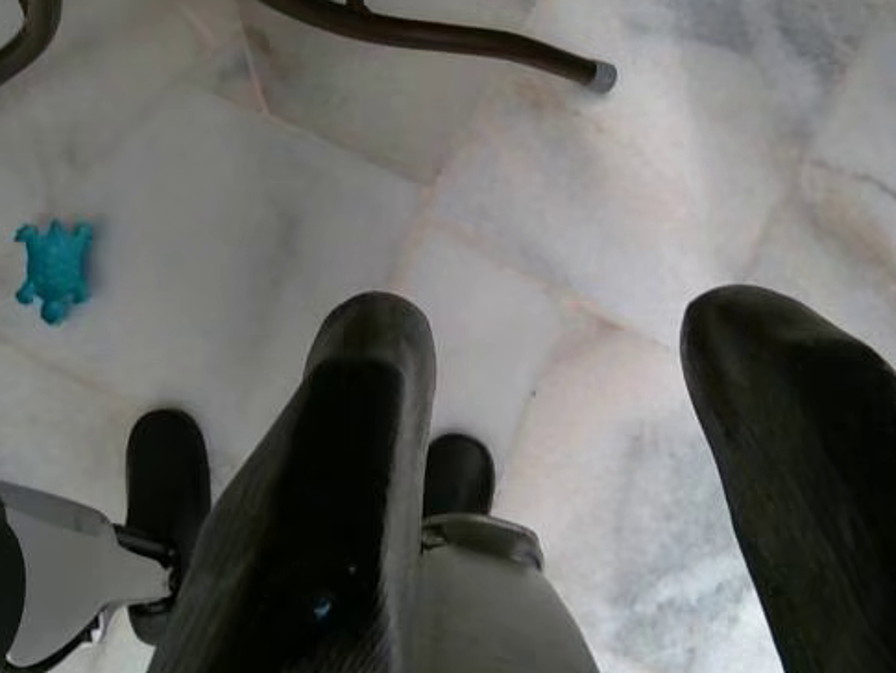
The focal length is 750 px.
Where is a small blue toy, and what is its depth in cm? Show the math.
Location: (54, 267)
Opposite edges: (53, 220), (53, 324)
Apparent span = 324 − 220 = 104 px
Actual span ≈ 9.1 cm
Distance = focal length × actual span / apparent span = 750 × 9.1 / 104 = 65.6 cm
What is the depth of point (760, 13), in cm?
66.8
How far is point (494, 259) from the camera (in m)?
0.65
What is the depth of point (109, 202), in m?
0.67
